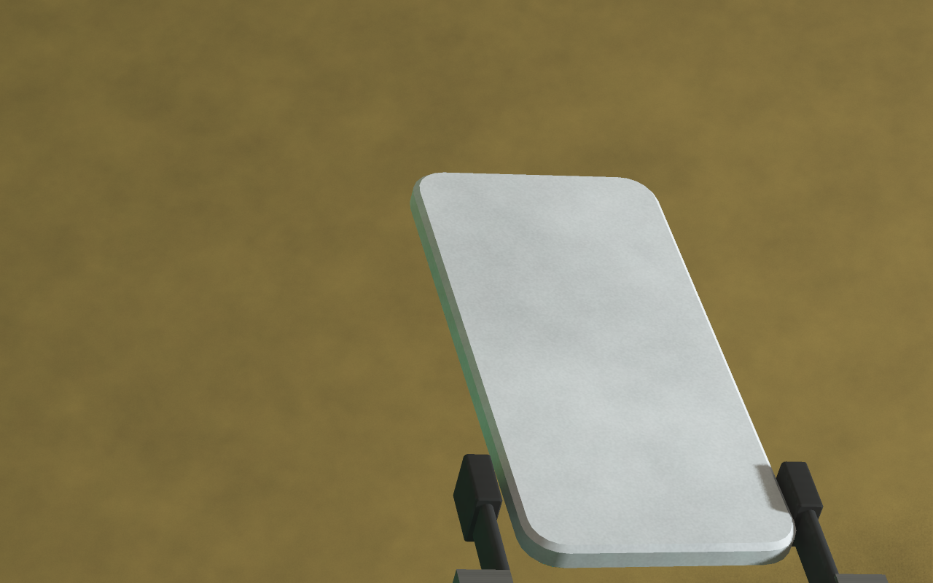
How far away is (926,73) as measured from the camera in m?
2.246

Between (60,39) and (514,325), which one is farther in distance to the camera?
(60,39)

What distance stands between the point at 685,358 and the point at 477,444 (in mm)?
1273

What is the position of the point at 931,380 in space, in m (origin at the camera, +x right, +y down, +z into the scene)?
(0.336, 0.064, 2.063)

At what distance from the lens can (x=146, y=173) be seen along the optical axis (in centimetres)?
219.6

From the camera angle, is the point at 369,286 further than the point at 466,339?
Yes

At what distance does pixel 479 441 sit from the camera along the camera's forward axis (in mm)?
2037

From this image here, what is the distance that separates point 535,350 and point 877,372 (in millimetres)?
1342

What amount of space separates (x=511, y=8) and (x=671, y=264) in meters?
1.516

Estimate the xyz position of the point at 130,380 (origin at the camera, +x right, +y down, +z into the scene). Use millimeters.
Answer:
(-244, 65, 2075)

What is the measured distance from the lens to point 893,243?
2.141 m

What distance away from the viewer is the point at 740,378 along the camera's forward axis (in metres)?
2.067

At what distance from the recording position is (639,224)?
0.809 metres

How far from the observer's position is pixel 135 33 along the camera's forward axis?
2287mm

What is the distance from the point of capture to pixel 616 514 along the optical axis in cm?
71.3

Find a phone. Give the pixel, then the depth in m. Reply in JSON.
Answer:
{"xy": [597, 374], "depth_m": 0.753}

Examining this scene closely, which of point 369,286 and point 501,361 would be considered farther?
point 369,286

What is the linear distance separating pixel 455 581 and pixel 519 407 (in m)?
0.070
